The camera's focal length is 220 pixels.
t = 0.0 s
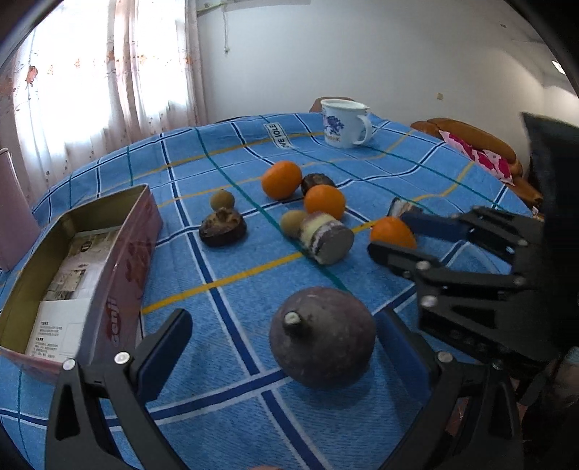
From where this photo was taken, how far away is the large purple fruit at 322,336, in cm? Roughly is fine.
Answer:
8
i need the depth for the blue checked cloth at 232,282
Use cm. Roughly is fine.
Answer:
15
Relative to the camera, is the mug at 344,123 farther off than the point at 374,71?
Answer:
no
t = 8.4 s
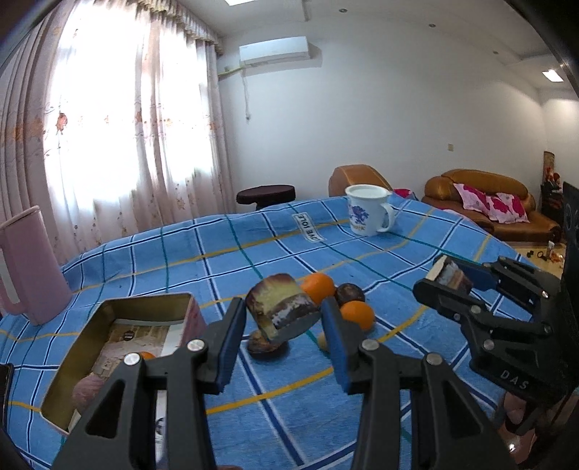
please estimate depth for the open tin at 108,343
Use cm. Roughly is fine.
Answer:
20
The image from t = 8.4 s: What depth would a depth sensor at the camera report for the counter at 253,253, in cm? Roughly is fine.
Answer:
42
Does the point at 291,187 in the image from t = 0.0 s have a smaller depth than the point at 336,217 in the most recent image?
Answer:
yes
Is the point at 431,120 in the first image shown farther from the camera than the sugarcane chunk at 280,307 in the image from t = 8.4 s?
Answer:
yes
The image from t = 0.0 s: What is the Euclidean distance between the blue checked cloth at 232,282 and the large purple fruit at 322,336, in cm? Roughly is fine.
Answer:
9
